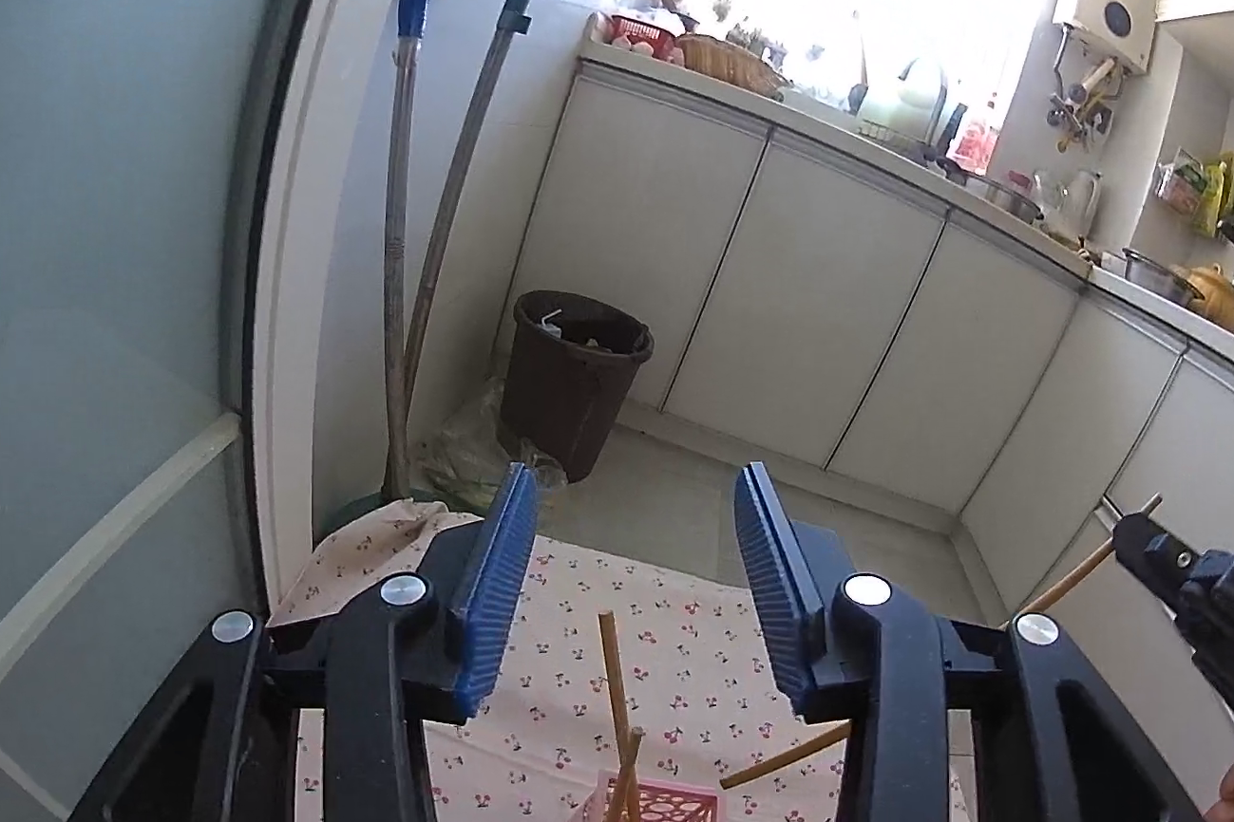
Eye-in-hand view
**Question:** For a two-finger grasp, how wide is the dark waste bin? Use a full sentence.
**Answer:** Measured across, the dark waste bin comes to 8.4 in.

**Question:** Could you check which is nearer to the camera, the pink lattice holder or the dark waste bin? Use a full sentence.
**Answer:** When the pink lattice holder and the dark waste bin are compared by distance to the camera, the closer is the pink lattice holder.

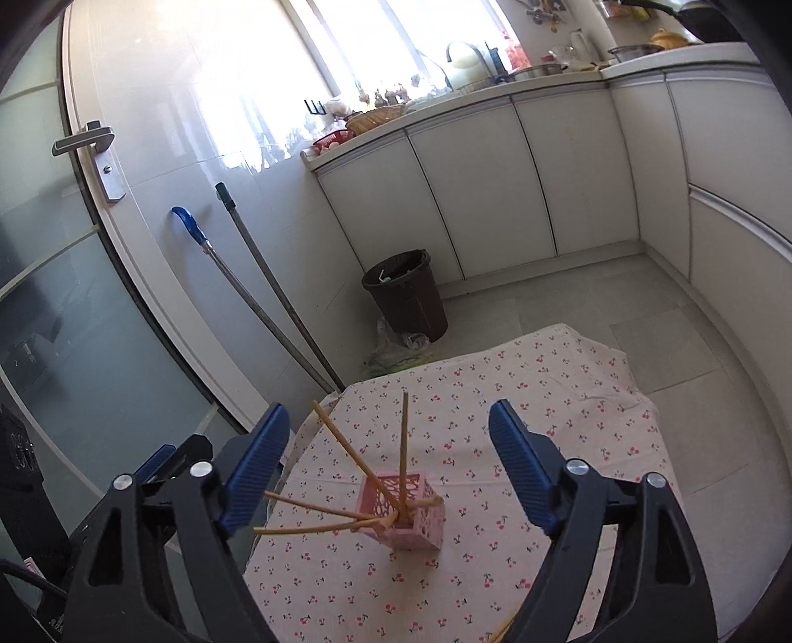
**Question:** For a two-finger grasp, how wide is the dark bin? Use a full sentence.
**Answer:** Measured across, the dark bin comes to 8.6 in.

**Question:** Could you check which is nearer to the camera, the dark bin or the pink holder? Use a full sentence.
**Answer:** When the dark bin and the pink holder are compared by distance to the camera, the closer is the pink holder.

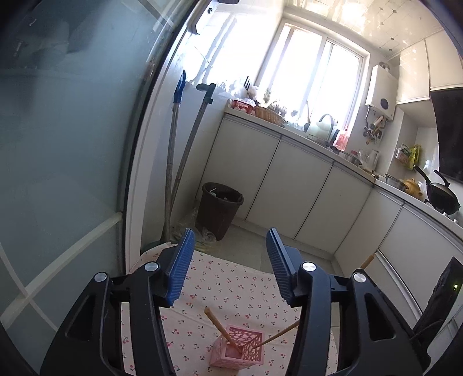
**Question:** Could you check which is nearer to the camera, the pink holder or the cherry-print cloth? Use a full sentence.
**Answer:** When the pink holder and the cherry-print cloth are compared by distance to the camera, the closer is the pink holder.

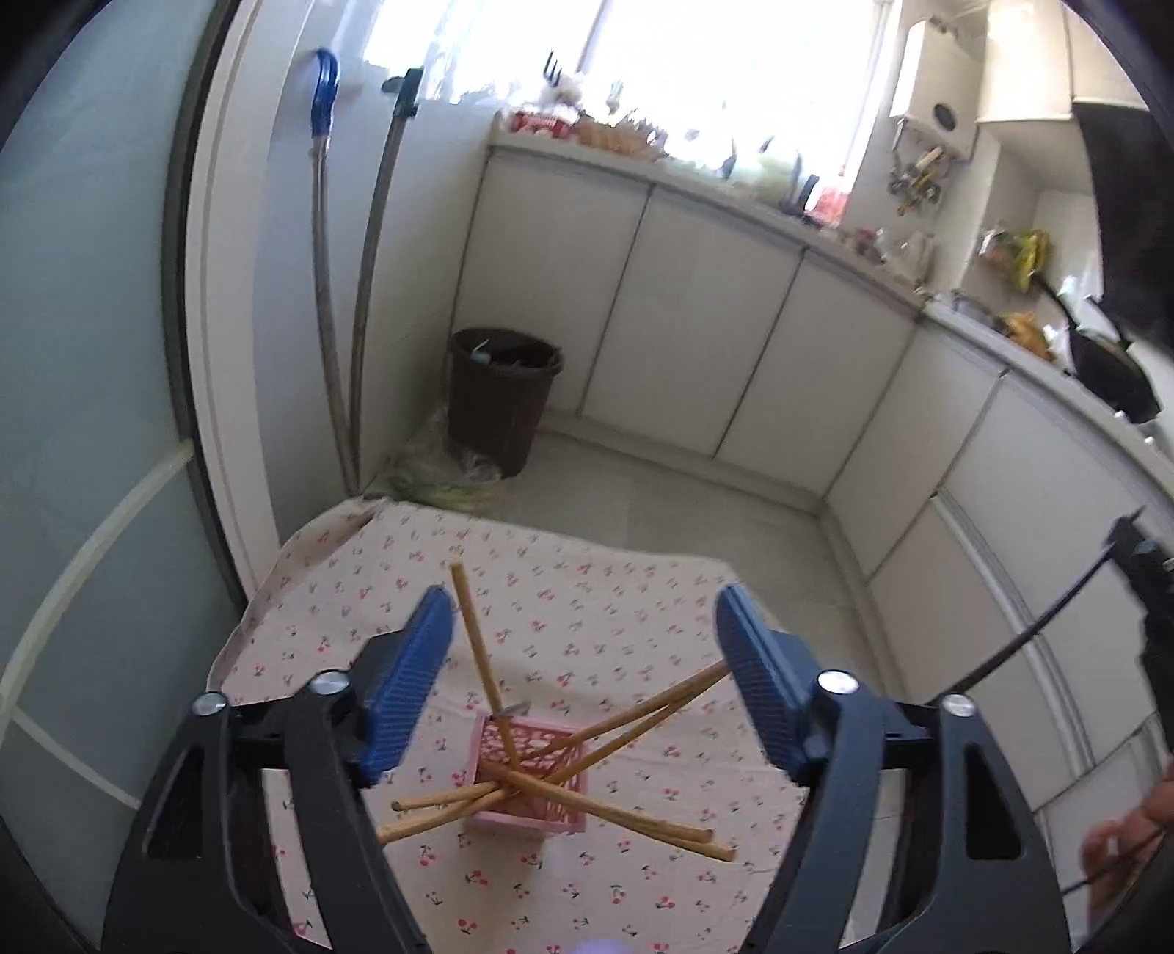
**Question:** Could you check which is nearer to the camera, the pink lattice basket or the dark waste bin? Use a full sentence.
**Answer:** When the pink lattice basket and the dark waste bin are compared by distance to the camera, the closer is the pink lattice basket.

